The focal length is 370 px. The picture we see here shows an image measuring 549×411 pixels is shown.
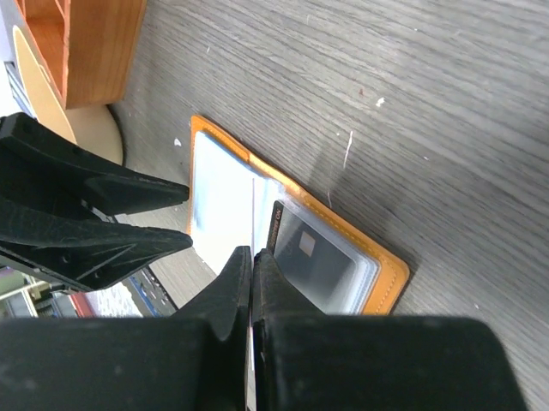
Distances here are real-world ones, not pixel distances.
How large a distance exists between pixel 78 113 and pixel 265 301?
1.018 feet

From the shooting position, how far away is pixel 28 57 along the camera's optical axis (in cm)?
40.3

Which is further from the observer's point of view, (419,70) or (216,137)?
(216,137)

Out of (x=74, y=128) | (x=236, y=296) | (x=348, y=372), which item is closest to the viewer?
(x=348, y=372)

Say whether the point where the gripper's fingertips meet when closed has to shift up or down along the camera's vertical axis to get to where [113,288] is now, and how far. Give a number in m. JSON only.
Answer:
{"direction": "down", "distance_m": 0.112}

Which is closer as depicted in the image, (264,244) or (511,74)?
(511,74)

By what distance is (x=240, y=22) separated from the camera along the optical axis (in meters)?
0.179

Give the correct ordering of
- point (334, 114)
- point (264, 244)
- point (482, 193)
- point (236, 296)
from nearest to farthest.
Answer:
point (236, 296) → point (482, 193) → point (334, 114) → point (264, 244)

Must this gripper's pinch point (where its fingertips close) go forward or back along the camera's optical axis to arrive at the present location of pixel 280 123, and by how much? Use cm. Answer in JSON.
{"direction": "forward", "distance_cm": 3.2}

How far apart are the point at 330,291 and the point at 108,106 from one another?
0.956ft

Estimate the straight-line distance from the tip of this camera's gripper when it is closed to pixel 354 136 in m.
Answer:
0.063

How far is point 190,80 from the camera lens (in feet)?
0.754

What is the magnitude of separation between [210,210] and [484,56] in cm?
16.7

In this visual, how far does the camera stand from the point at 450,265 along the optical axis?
0.136 m

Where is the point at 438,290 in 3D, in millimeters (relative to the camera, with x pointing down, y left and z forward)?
(33, -62, 143)

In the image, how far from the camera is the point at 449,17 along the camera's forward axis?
11.2 centimetres

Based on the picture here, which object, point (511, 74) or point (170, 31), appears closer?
point (511, 74)

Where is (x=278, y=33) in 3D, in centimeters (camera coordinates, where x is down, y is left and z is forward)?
(-7.6, -0.2, 16.4)

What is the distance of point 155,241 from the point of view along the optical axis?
0.236 m

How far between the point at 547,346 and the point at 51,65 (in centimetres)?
36.1

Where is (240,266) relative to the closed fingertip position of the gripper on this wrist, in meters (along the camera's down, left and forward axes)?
(0.000, 0.001, -0.032)

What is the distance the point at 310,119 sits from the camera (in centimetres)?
16.5

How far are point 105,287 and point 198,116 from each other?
135 mm

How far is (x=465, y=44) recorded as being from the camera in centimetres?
11.1

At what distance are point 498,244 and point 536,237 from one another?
1.1cm

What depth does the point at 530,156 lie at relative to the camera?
0.108 meters

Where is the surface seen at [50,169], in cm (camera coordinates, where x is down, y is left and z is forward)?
(-2.3, 14.3, 23.0)
